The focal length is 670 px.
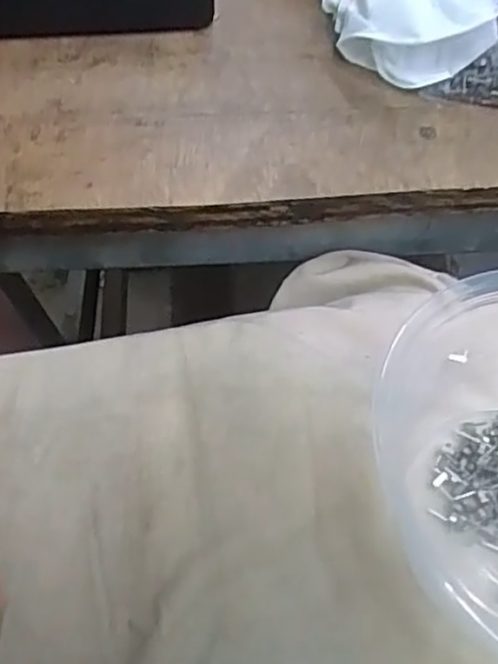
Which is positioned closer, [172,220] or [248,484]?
[248,484]

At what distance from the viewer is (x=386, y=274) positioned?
30.3cm

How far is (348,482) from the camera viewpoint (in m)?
0.23

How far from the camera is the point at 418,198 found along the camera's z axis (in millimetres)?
279

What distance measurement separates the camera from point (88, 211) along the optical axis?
26.9cm

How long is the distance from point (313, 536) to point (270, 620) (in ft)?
0.10

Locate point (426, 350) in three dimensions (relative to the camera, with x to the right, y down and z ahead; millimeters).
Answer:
(71, 8, 267)

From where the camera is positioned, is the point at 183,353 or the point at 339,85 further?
the point at 339,85

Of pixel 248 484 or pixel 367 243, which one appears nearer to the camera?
pixel 248 484

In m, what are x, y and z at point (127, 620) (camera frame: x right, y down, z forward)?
(-0.038, 0.090, 0.203)

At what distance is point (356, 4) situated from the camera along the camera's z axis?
0.31 m

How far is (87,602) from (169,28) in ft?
0.88

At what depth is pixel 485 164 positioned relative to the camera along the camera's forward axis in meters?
0.28

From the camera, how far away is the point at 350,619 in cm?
20.5

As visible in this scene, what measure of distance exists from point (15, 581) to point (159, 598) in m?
0.05

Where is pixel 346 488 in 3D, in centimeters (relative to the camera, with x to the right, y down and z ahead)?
(3.3, 5.4, 22.8)

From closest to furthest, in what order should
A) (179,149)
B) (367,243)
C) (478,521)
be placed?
(478,521)
(179,149)
(367,243)

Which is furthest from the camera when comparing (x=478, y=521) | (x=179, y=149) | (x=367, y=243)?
(x=367, y=243)

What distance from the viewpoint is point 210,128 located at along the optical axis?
297 millimetres

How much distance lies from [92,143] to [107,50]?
0.228 ft

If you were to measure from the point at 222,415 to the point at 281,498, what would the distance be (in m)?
0.04

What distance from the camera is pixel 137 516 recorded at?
0.22 m

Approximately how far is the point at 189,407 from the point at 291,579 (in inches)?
2.85
